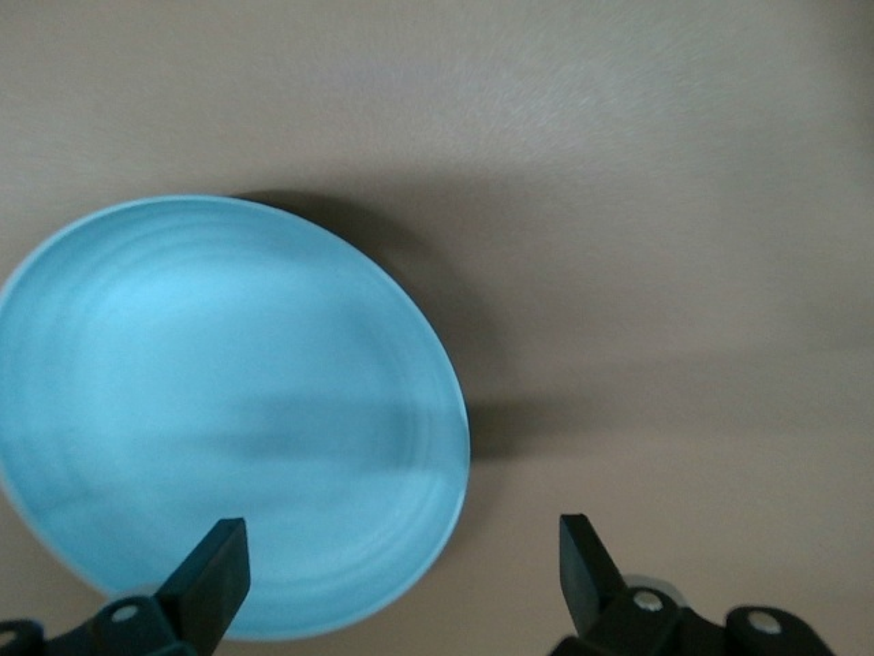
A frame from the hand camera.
Input: Determine the axial distance between the fingertips and the blue plate at column 232, row 409. Report lengths in centimeters. Round it. Write numbers in words.
Output: seven centimetres
Input: left/right distance from the fingertips to the blue plate at column 232, row 409
Report lengths in centimeters. Round it. Write numbers in words.
Output: left: eight centimetres
